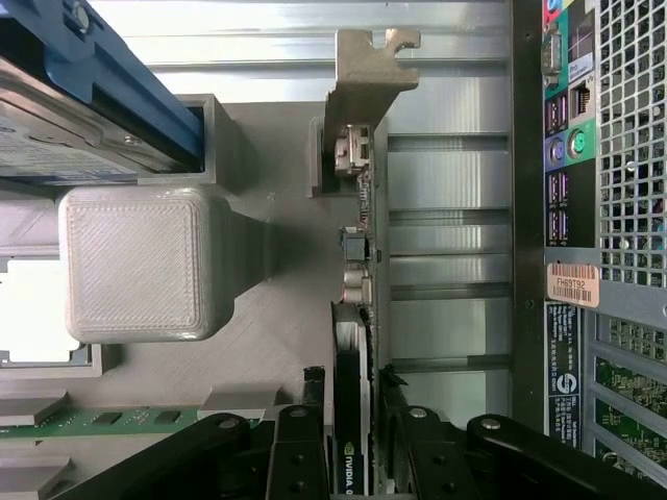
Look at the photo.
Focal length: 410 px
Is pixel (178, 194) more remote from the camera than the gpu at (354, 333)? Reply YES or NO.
NO
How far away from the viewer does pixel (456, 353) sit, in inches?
~8.8 inches
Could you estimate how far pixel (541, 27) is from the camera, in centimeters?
~19.6 centimeters
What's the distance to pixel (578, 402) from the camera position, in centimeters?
~20.4 centimeters
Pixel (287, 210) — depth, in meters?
~0.213 meters
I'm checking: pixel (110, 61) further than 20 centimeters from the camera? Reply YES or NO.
NO
